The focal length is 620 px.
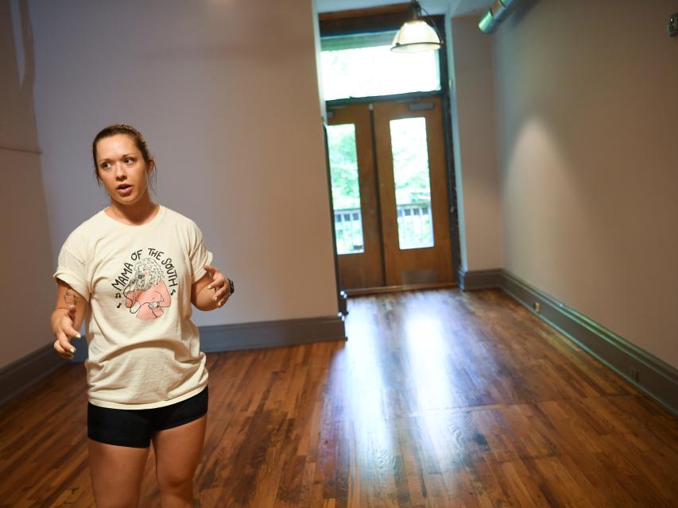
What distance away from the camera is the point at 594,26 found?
12.9 ft

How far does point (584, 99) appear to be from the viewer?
4226 millimetres

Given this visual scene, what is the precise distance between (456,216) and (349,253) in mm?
1368

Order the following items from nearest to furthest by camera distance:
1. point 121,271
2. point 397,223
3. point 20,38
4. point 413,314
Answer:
1. point 121,271
2. point 20,38
3. point 413,314
4. point 397,223

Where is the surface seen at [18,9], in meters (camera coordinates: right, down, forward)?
(-2.59, -1.98, 4.96)

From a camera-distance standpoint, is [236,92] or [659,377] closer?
[659,377]

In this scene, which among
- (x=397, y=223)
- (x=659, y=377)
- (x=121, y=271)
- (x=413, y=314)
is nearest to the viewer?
(x=121, y=271)

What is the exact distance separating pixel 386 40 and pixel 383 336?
148 inches

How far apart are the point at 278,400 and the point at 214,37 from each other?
9.90 ft

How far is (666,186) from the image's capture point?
321 centimetres

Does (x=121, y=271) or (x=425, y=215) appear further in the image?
(x=425, y=215)

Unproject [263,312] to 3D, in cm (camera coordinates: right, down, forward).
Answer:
(-65, 50, 533)

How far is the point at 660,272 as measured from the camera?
3.35 metres

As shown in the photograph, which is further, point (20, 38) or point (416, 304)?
point (416, 304)

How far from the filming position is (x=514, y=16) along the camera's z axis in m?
5.77

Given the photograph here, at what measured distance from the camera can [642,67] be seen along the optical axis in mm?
3345

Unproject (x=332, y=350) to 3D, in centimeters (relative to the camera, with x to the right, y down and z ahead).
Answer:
(-5, 79, 505)

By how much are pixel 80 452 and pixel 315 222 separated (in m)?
2.62

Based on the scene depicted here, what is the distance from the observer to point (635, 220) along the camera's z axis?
3.61 meters

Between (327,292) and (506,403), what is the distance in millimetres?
2094

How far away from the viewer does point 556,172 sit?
4.94 meters

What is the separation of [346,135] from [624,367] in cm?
448

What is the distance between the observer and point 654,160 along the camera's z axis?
331 centimetres
